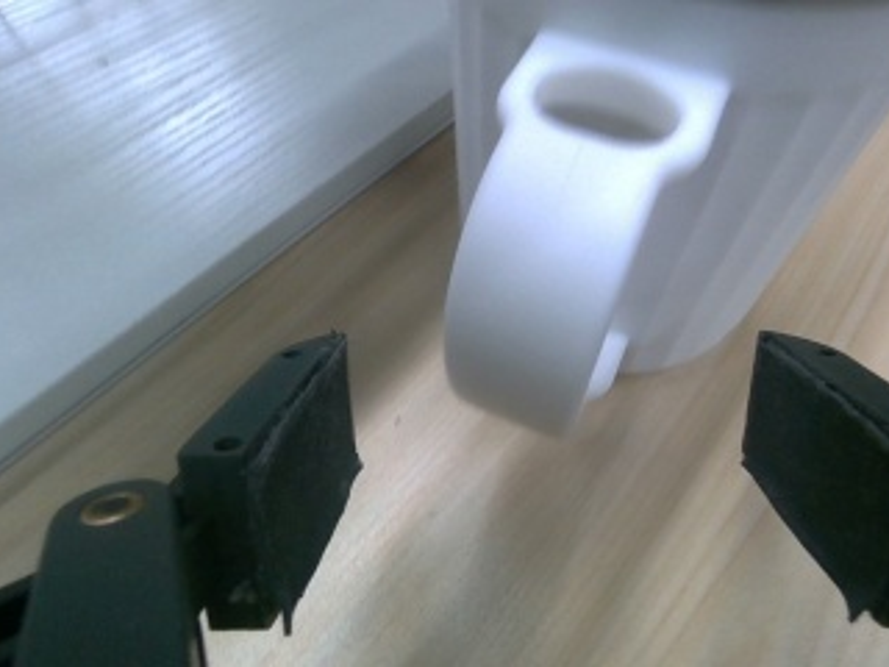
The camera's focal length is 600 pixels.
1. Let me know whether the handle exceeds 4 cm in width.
no
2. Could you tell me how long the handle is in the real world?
That's around 5.1 cm.
